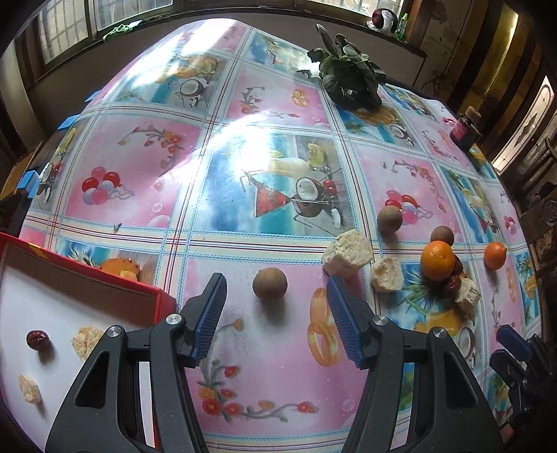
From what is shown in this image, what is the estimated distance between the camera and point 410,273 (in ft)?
0.501

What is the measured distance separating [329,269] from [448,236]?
0.125 m

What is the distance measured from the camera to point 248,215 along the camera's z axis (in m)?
0.164

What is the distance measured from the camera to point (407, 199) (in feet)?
0.631

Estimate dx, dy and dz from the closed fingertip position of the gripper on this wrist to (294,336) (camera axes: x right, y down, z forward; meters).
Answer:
(0.012, 0.034, -0.006)

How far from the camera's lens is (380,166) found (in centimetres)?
21.1

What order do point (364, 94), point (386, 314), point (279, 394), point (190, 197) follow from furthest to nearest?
point (364, 94) → point (190, 197) → point (386, 314) → point (279, 394)

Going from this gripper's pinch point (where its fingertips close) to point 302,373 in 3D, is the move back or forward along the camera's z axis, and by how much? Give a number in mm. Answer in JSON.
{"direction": "back", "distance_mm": 18}

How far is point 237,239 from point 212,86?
0.209 meters

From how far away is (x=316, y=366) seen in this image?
115mm

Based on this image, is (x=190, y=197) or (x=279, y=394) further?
(x=190, y=197)

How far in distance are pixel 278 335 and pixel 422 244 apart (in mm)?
153

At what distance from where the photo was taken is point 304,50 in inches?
13.30

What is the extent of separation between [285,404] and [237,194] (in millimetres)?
159

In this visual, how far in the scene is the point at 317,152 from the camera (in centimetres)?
20.8

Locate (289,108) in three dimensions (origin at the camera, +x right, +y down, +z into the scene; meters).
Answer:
(0.018, -0.155, 0.249)

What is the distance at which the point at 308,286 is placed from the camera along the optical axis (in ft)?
0.464

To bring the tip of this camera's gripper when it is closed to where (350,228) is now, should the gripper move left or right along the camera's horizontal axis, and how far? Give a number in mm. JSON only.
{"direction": "right", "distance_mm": 60}

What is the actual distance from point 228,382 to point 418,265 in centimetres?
17.6

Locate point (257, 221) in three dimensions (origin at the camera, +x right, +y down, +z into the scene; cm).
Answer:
(-1.4, -0.5, 16.2)

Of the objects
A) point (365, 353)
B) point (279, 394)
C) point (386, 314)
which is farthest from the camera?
point (386, 314)

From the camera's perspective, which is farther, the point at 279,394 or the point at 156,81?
the point at 156,81

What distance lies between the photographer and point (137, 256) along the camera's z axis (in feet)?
0.454

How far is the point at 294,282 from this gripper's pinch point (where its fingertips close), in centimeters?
1.7

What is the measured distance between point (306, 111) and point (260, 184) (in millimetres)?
146

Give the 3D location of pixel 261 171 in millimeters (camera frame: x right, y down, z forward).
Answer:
(-13, -51, 187)

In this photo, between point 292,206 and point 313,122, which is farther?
point 313,122
